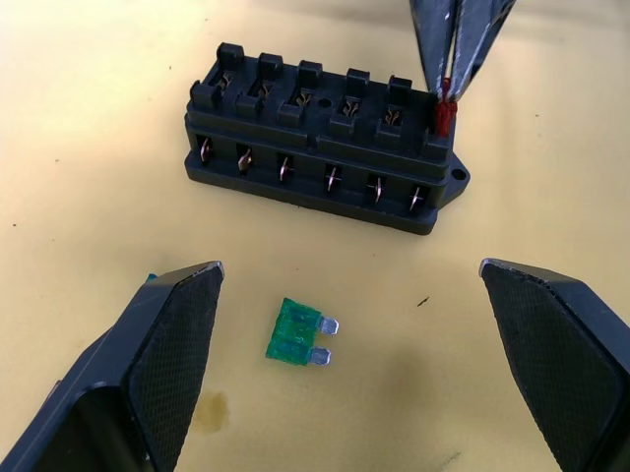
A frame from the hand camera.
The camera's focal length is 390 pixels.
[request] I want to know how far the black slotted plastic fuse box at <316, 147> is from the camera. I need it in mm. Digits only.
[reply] 132
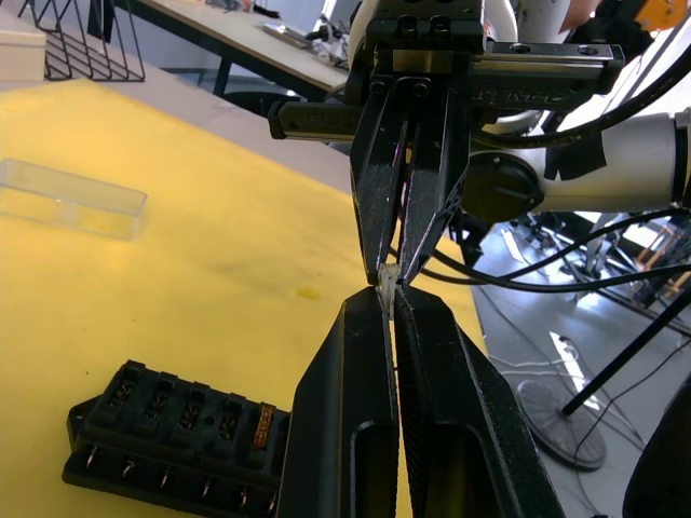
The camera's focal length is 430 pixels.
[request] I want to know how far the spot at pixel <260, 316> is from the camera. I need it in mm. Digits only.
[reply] 294
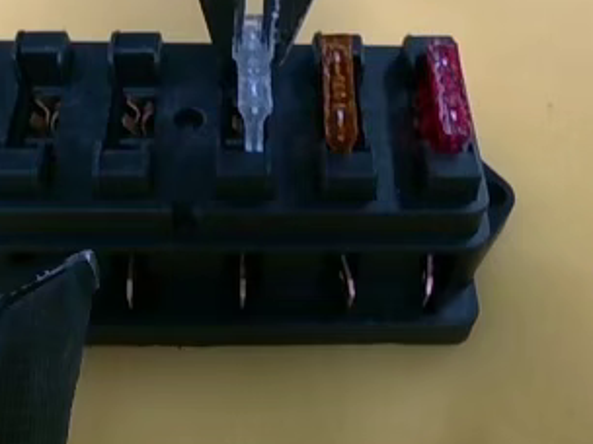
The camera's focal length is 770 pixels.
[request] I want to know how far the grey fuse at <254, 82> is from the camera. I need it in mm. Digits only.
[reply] 116
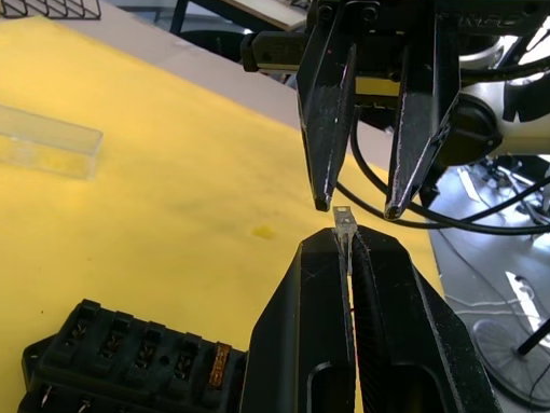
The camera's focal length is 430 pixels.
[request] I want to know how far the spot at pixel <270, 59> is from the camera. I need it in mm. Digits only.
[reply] 179
